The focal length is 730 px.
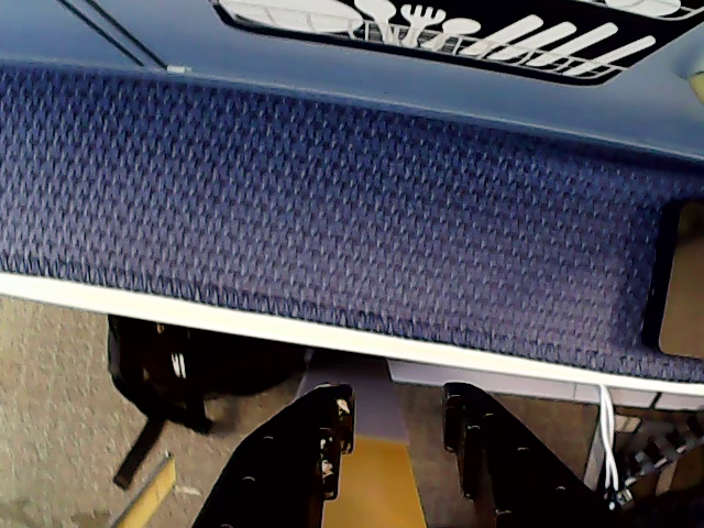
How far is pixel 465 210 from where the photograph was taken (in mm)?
322

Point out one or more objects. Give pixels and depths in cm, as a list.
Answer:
- carpet (330,219): 32.1 cm

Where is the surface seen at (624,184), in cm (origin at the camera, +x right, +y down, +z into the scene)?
(11.3, -3.5, 32.4)

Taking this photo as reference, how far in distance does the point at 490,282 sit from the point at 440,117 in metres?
0.077

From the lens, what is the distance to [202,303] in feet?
1.074

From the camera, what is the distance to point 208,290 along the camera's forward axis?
0.327 m

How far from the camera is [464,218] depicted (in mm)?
323

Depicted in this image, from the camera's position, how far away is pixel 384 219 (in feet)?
1.056

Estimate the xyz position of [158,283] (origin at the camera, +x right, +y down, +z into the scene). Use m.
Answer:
(-0.099, 0.010, 0.326)

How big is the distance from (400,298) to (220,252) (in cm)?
8.4

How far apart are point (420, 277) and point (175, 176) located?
0.119m

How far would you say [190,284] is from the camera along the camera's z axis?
326 mm

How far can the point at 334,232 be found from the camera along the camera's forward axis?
1.057 feet

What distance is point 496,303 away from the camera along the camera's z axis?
329 mm

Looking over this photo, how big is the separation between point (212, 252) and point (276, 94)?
7.6 centimetres
